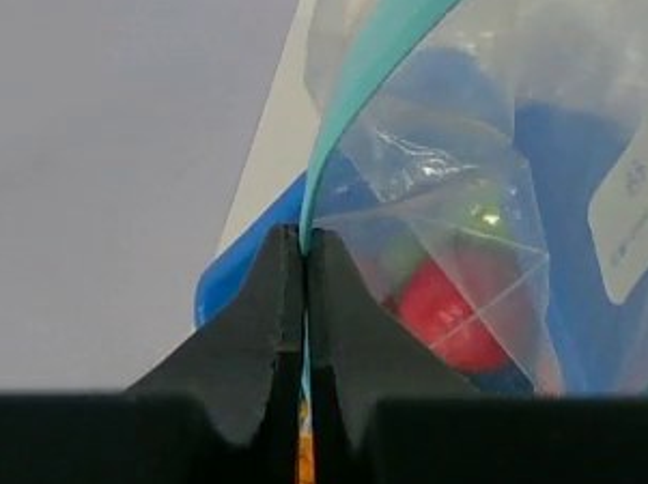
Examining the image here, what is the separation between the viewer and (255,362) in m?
0.090

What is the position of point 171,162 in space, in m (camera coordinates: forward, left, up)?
(0.837, 0.152, 0.080)

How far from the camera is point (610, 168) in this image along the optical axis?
425 millimetres

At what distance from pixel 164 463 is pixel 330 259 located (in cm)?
9.4

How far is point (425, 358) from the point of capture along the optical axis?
0.302 feet

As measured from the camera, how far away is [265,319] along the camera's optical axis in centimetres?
10.3

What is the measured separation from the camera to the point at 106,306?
95.6 centimetres

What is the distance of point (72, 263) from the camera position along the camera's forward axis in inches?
34.75

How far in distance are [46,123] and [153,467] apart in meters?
0.755

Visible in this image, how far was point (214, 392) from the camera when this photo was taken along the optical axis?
80mm

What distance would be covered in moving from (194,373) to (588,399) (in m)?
0.057

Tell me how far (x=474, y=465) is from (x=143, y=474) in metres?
0.013

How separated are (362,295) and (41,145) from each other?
700mm

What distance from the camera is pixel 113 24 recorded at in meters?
0.696

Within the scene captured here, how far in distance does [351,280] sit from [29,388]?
0.965 meters

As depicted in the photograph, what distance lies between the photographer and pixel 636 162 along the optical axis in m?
0.419

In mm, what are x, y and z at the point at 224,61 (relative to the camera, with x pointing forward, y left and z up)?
(773, 92, 169)

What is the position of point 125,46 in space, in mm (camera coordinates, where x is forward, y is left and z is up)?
(716, 172, 170)
